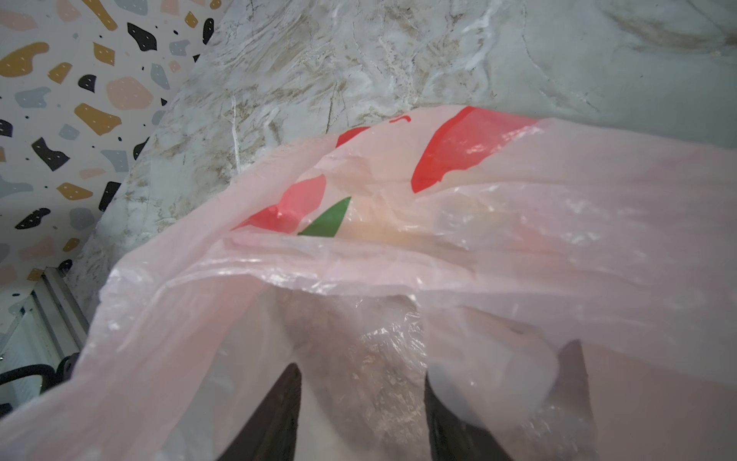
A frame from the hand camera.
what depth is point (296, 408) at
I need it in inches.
3.5 in
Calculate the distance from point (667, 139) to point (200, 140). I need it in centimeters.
50.1 cm
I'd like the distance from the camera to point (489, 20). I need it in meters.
0.260 m
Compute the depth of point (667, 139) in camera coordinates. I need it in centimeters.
17.6 cm
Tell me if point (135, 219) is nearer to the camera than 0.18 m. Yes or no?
no
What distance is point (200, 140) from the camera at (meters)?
0.384 m
